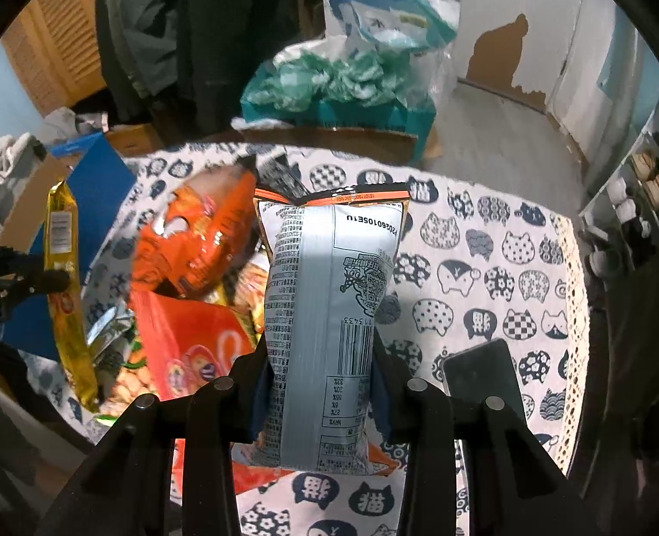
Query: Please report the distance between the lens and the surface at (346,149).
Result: 0.474 metres
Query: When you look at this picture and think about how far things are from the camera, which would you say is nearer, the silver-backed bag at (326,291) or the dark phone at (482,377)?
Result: the silver-backed bag
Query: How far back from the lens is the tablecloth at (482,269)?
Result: 0.249 metres
